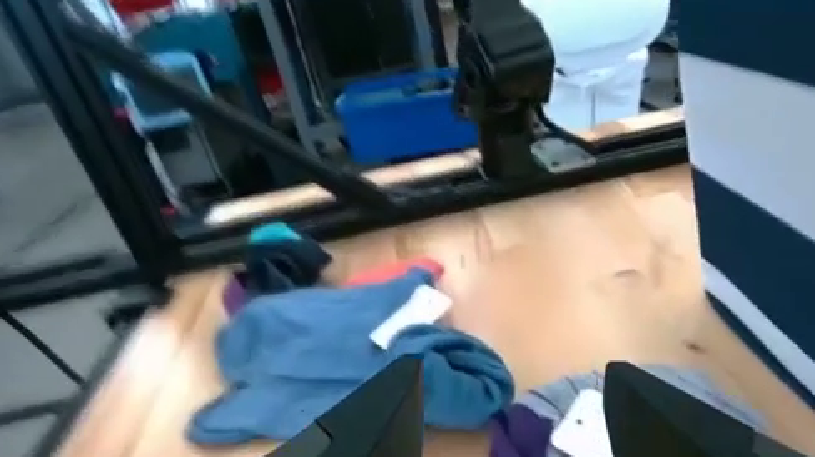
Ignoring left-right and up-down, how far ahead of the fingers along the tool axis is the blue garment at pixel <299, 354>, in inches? Estimated 8.6in.
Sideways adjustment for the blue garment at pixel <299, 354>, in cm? Should be 12.0cm left.
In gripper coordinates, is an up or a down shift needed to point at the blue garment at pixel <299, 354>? Shift down.
